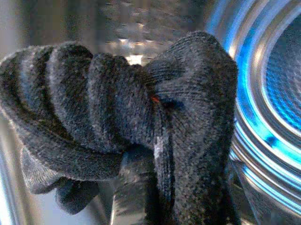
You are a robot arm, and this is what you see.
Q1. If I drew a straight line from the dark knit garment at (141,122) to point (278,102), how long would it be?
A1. around 0.50 m

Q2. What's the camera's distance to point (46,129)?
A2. around 0.07 m

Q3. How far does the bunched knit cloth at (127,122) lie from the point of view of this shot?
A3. around 0.06 m

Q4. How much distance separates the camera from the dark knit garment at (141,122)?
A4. around 0.06 m

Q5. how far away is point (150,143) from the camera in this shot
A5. around 0.06 m

